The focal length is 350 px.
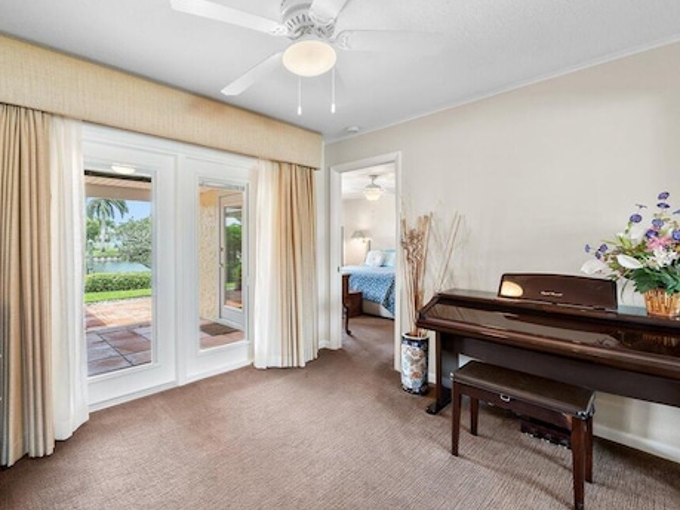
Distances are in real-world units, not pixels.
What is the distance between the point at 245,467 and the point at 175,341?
4.51 feet

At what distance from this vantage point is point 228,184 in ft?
10.9

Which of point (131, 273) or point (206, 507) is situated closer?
point (206, 507)

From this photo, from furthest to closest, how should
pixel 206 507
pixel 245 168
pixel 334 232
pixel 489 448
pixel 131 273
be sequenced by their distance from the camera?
1. pixel 334 232
2. pixel 245 168
3. pixel 131 273
4. pixel 489 448
5. pixel 206 507

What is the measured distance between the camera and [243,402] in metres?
2.76

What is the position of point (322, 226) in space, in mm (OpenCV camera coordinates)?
(-247, -350, 4201)

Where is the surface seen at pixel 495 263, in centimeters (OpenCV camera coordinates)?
(122, 6, 298)

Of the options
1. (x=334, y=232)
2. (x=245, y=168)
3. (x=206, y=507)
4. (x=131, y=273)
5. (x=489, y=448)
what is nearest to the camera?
(x=206, y=507)

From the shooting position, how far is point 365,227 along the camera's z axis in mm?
8398

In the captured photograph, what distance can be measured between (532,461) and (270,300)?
93.0 inches

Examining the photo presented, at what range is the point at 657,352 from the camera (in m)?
1.81

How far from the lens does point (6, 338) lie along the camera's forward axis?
6.02 feet

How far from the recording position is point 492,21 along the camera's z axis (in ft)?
6.58

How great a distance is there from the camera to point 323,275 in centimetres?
420

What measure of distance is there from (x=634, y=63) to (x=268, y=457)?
3.33 meters

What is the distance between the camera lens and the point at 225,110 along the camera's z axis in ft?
9.80

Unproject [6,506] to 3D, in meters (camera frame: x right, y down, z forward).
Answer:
(-1.63, 1.22, 1.56)

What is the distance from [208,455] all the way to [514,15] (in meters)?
3.04

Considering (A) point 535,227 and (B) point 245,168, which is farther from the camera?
(B) point 245,168

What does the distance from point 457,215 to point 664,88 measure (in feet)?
4.67

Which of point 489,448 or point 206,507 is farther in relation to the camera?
point 489,448

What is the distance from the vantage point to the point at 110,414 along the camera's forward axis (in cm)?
247

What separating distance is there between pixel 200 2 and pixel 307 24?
535mm
